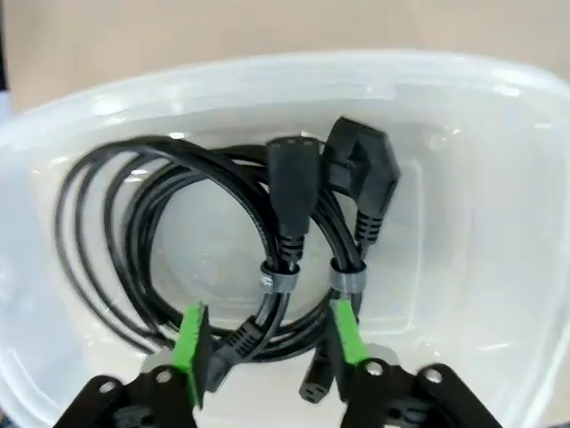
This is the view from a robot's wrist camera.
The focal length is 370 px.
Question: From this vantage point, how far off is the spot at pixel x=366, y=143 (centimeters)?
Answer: About 16.6 cm.

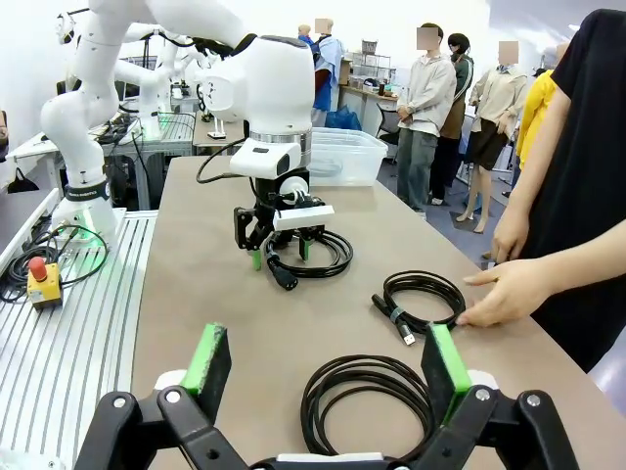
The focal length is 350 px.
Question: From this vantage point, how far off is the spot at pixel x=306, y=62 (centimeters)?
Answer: About 40.7 cm.

